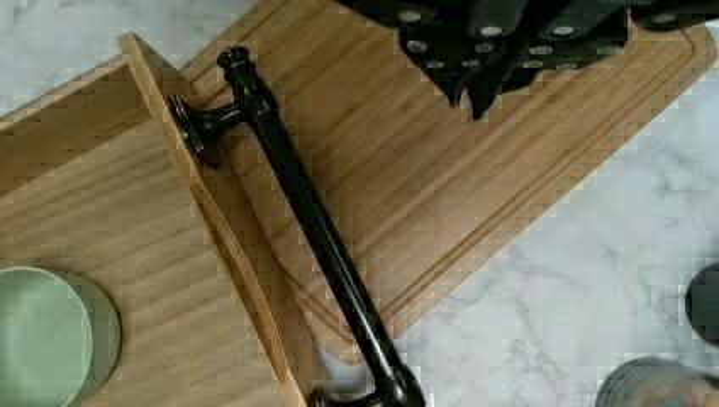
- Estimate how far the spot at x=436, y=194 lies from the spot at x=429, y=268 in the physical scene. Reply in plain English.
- The spot at x=436, y=194 lies at a distance from the spot at x=429, y=268 of about 6.2 centimetres.
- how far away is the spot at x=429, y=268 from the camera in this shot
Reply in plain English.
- The spot at x=429, y=268 appears at a camera distance of 42.7 centimetres.
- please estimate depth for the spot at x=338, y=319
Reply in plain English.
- Looking through the camera, the spot at x=338, y=319 is about 42.3 centimetres away.
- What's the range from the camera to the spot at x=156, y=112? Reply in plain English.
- From the look of it, the spot at x=156, y=112 is 35.7 centimetres from the camera.
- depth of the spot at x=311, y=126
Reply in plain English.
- From the viewpoint of this photo, the spot at x=311, y=126 is 44.6 centimetres away.
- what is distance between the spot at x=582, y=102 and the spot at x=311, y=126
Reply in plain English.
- Between the spot at x=582, y=102 and the spot at x=311, y=126, the distance is 22.7 centimetres.
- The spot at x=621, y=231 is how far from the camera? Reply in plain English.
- From the look of it, the spot at x=621, y=231 is 43.1 centimetres from the camera.
